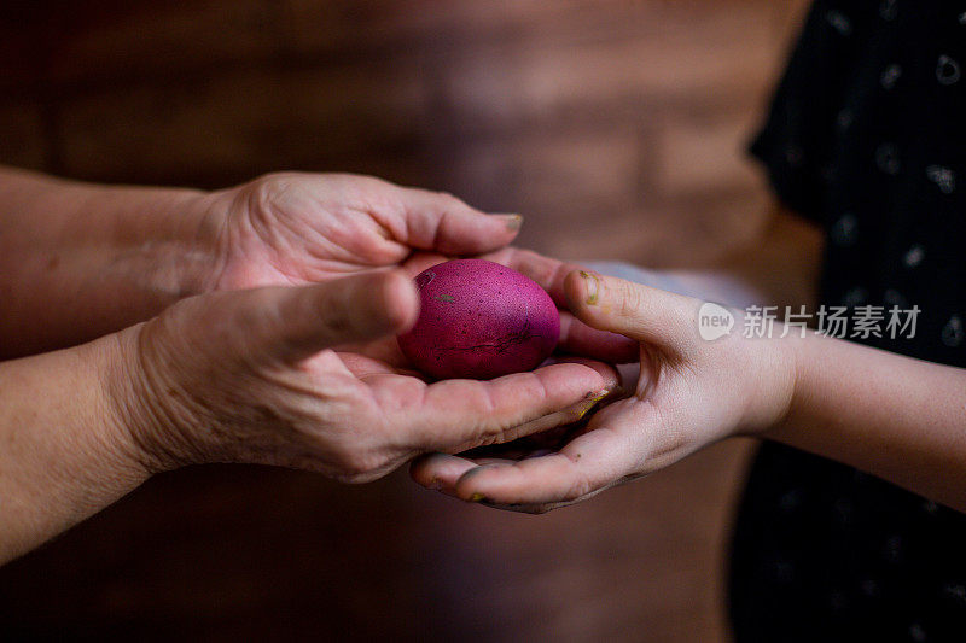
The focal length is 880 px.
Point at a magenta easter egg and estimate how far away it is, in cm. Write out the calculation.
Position in the image: (479, 321)
Opposite edges: (400, 335), (559, 320)
Apparent size = √((559 − 400)² + (335 − 320)²) = 160 px
Real size ≈ 5.6 cm
Depth = focal length × real size / apparent size = 880 × 5.6 / 160 = 30.8 cm
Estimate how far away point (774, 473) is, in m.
0.371
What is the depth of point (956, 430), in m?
0.278
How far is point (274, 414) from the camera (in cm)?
25.3
